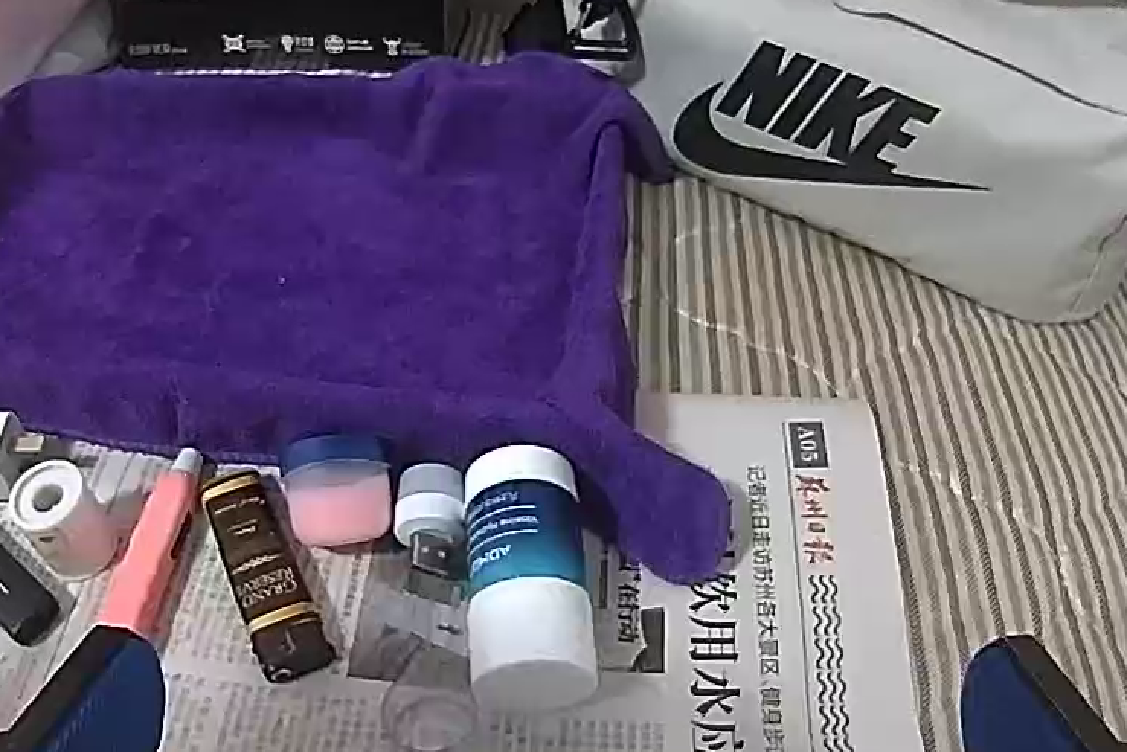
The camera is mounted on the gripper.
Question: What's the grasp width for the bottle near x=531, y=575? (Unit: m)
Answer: 0.036

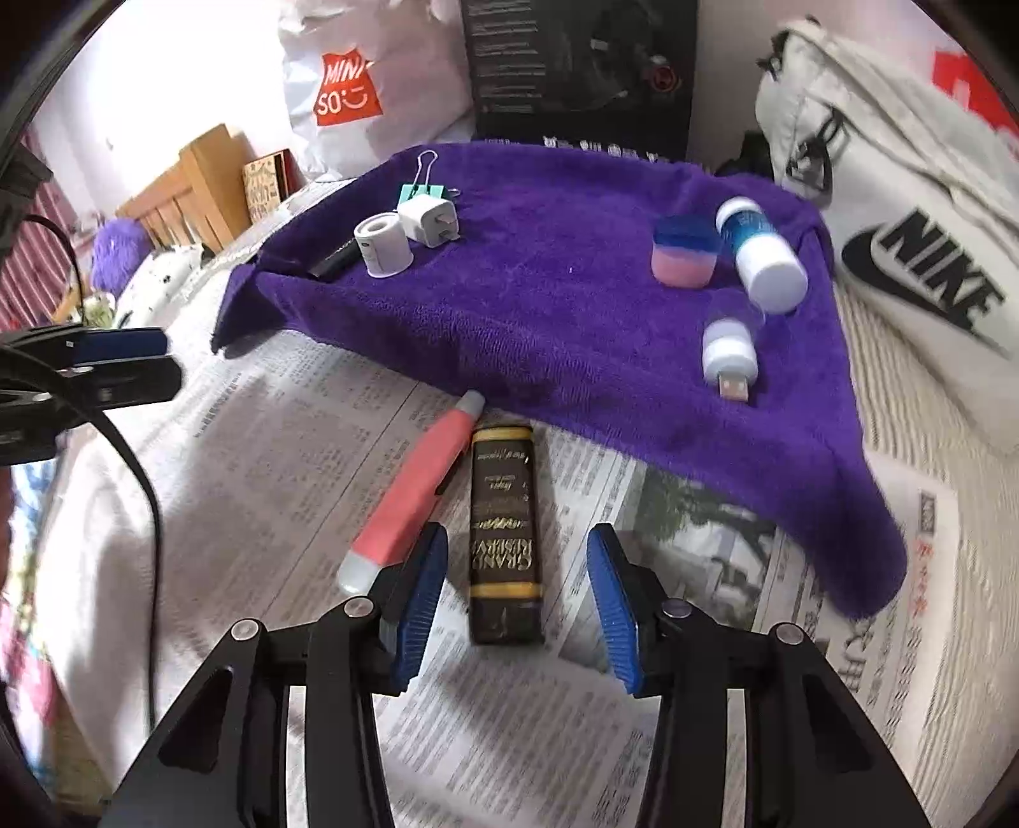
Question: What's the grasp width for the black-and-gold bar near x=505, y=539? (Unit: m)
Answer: 0.022

